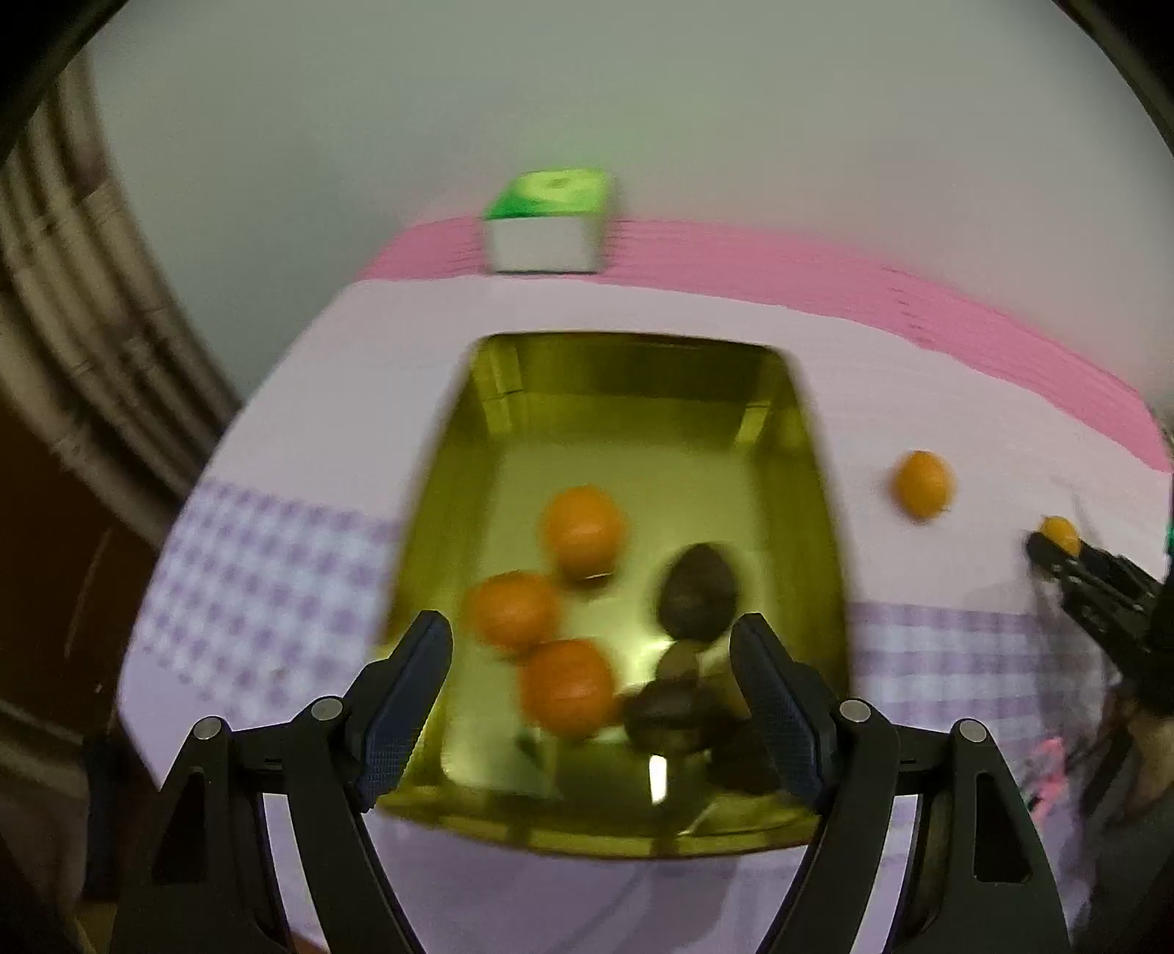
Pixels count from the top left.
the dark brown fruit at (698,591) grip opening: 3.2 cm
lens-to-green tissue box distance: 31.5 cm
